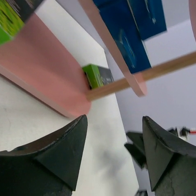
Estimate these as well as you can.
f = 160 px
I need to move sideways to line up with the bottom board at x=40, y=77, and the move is 14.9 cm to the left.
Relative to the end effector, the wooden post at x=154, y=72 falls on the right.
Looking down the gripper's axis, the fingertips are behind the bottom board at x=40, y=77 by 13.8 cm.
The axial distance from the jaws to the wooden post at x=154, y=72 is 22.0 cm.
